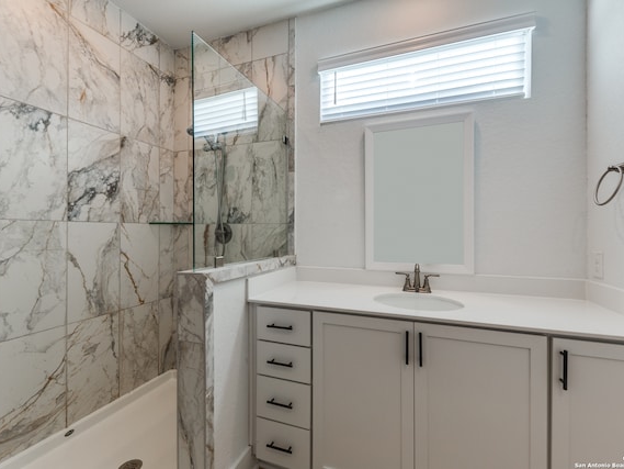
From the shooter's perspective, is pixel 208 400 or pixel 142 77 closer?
pixel 208 400

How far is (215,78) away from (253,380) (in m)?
1.55

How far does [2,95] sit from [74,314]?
3.81 feet

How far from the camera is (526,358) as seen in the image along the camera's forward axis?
3.58 feet

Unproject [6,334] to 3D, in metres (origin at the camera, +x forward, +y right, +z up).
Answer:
(1.47, -1.46, -0.48)

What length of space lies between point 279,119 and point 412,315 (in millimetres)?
1554

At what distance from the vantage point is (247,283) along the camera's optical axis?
1539 mm

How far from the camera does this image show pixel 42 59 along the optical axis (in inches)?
63.4

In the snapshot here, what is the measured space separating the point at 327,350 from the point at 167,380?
5.44 ft

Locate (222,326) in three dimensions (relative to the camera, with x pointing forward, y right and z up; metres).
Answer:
(1.36, -0.40, -0.41)

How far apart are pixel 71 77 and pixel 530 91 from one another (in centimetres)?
254

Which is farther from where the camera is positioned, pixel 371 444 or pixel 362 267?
pixel 362 267

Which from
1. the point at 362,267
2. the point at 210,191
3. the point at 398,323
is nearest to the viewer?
the point at 398,323

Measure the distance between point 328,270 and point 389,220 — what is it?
1.70 feet

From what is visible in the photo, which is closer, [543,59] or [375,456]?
[375,456]

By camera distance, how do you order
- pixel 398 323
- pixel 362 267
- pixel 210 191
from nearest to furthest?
pixel 398 323 < pixel 210 191 < pixel 362 267

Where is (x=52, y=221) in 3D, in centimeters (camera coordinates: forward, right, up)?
(166, -141, 7)

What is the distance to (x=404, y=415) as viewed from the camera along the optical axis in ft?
4.11

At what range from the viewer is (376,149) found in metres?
1.87

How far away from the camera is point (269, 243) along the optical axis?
196 cm

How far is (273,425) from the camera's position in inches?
58.3

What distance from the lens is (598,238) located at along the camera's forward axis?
4.60 ft

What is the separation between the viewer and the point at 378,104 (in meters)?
1.88
